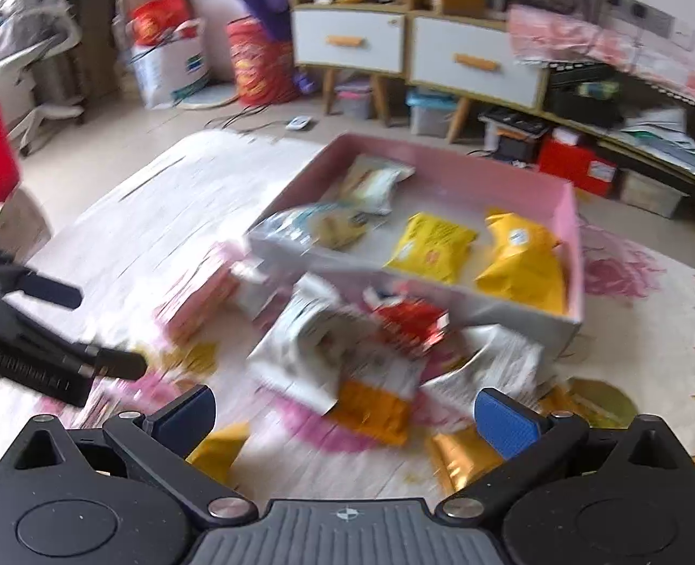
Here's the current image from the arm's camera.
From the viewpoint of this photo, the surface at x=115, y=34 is one hundred thirty-four centimetres away.
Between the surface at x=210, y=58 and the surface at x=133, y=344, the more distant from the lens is the surface at x=210, y=58.
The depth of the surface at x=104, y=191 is one hundred nine centimetres.
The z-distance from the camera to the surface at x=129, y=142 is one hundred thirty-three centimetres.
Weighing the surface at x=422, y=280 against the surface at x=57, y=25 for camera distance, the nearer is the surface at x=422, y=280.
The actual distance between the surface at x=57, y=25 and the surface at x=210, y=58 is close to eighty-three centimetres.
